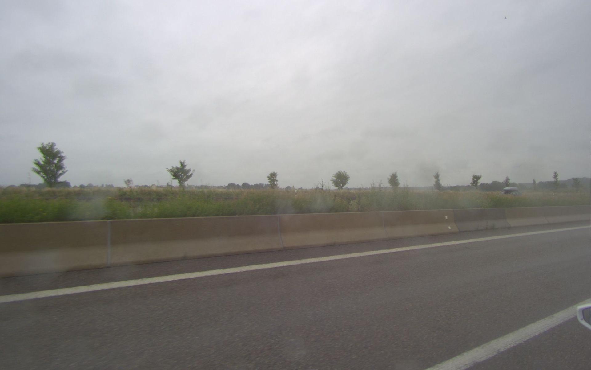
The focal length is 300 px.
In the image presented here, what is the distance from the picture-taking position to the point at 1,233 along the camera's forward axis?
486 centimetres

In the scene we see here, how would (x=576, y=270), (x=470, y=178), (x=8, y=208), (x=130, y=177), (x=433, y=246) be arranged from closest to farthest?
(x=8, y=208)
(x=576, y=270)
(x=130, y=177)
(x=433, y=246)
(x=470, y=178)

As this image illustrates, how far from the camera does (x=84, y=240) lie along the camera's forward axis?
5.40 m

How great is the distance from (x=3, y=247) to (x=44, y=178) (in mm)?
25950

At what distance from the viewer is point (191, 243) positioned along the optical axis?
629cm

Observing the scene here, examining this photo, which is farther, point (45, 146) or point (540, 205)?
point (45, 146)

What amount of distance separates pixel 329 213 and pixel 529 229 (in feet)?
27.2

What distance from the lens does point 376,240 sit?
836cm

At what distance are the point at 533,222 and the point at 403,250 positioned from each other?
1020 cm

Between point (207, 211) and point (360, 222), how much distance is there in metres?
4.27

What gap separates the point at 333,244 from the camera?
7.91 m

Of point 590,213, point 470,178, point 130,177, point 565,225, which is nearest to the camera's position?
point 130,177

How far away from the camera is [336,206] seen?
873 centimetres

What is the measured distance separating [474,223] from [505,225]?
7.45 ft

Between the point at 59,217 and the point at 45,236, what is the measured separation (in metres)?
0.51

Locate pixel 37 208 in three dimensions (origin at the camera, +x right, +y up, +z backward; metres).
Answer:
(-4.64, -0.37, -5.40)

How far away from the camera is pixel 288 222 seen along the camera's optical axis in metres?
7.53

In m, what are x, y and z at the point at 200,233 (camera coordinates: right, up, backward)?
(-2.06, -0.93, -6.42)

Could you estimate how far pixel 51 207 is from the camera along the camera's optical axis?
18.2ft

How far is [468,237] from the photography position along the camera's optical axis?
928 centimetres

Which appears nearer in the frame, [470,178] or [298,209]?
[298,209]

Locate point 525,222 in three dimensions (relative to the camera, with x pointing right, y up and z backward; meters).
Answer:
(9.87, -1.45, -13.14)

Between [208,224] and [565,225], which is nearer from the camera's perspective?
[208,224]
